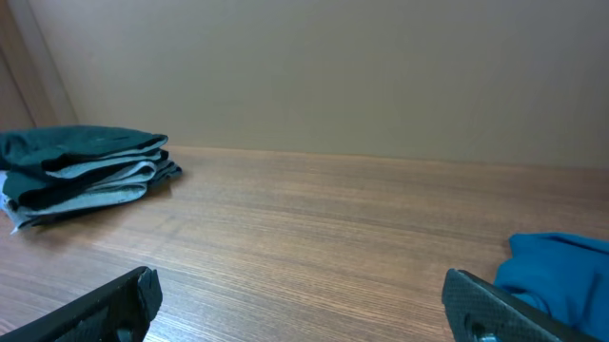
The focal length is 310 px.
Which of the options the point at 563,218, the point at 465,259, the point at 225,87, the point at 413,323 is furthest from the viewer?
the point at 225,87

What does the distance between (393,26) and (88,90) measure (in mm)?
826

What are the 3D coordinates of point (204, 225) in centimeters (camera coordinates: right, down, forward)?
(-14.6, 8.3, 46.1)

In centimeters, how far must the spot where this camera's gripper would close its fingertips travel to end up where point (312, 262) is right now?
28.2

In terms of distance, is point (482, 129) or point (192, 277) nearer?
point (192, 277)

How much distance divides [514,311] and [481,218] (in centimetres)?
40.0

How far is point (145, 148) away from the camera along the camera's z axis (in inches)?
22.67

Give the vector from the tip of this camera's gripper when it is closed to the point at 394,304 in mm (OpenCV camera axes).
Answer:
(92, 98, 208)

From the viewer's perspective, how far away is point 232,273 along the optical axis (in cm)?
36.4

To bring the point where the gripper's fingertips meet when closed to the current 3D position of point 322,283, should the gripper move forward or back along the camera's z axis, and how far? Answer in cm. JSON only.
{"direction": "forward", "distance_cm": 24.1}

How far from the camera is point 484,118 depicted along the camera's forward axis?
511 mm

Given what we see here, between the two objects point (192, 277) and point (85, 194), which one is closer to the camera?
point (192, 277)

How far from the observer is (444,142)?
1.813 feet

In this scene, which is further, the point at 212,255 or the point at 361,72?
the point at 361,72

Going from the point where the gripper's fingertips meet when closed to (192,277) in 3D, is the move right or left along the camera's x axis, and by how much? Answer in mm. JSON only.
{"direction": "left", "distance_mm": 128}

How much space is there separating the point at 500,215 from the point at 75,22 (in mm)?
991

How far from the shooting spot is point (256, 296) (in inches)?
12.90

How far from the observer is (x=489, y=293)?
7.4 cm

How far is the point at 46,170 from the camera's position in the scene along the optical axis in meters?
0.469

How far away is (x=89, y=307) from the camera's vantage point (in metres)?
0.066

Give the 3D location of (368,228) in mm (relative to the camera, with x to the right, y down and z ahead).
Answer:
(90, 79, 415)

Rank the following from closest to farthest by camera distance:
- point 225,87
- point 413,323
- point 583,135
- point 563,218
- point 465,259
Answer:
1. point 413,323
2. point 465,259
3. point 563,218
4. point 583,135
5. point 225,87

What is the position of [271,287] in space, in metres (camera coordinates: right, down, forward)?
(-0.033, 0.129, 0.338)

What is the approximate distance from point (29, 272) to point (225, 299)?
0.285 m

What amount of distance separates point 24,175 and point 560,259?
0.709 metres

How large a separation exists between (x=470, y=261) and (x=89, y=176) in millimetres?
573

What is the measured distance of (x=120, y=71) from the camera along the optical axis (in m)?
0.775
